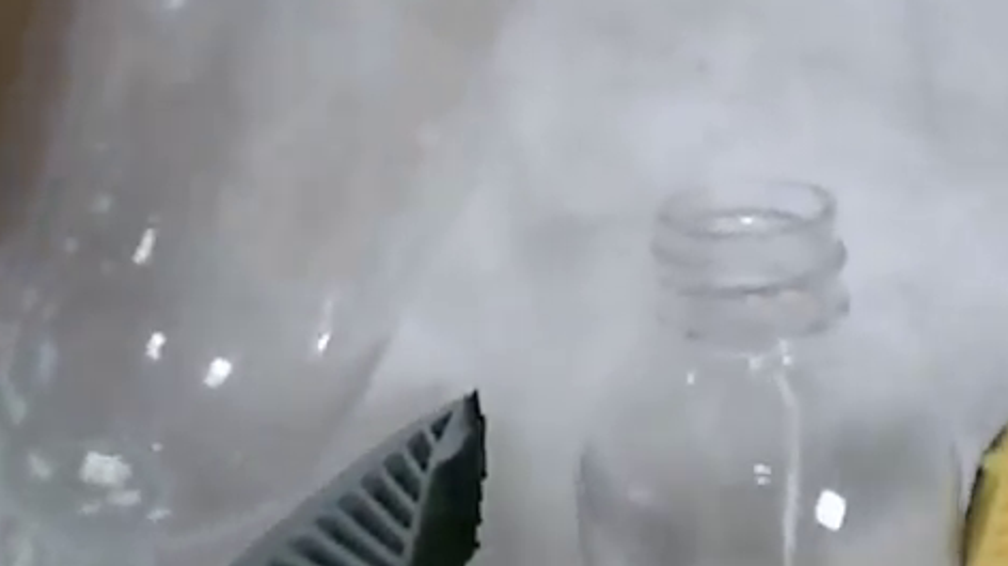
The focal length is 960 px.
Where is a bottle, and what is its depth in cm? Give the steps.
Pixel: (772, 483)
Endpoints: (579, 485), (957, 485)
Span in the image = 957 − 579 = 378 px
Physical span ≈ 4.9 cm
Depth = focal length × physical span / span in the image = 960 × 4.9 / 378 = 12.4 cm
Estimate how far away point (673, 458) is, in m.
0.125
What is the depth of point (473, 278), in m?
0.124
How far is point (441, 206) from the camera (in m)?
0.122
